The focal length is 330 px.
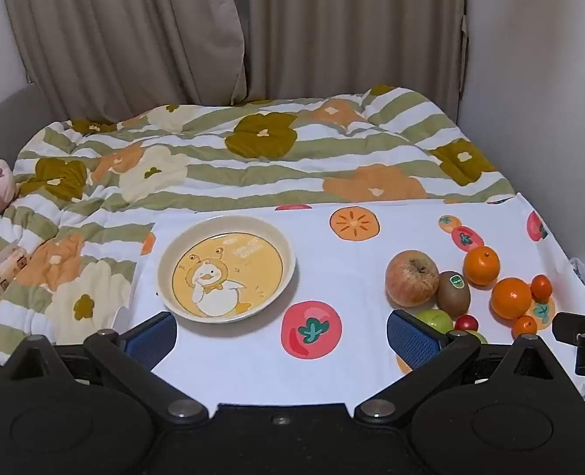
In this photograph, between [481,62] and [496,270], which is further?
[481,62]

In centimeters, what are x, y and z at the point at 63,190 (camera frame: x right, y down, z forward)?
(-80.3, -16.7, 94.1)

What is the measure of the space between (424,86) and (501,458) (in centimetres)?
171.0

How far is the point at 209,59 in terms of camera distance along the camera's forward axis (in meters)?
1.175

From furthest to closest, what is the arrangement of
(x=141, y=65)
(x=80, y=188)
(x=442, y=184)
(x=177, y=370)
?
(x=141, y=65) → (x=80, y=188) → (x=442, y=184) → (x=177, y=370)

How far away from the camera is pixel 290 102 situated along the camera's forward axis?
1.381 meters

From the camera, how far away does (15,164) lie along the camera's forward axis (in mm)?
965

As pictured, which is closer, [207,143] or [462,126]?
[207,143]

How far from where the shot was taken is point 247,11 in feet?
3.632

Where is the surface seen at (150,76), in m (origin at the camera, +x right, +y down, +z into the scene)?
(-0.646, -0.742, 1.273)

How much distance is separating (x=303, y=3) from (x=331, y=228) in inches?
45.17

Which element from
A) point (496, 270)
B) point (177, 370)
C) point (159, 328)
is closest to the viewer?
point (159, 328)

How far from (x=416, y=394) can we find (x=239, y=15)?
1.432 metres

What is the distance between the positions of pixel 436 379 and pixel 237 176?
0.963 meters

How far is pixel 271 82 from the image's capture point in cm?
139.2

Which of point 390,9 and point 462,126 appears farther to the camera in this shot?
point 462,126

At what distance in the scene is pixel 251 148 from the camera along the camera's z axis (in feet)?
3.534

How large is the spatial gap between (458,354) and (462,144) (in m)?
1.140

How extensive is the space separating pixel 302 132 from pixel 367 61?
25.17 inches

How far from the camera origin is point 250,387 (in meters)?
0.348

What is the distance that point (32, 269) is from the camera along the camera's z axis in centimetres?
70.9

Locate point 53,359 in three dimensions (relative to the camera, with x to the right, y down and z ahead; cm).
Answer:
(-6.4, 3.3, 6.6)

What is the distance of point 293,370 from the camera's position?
1.186 ft
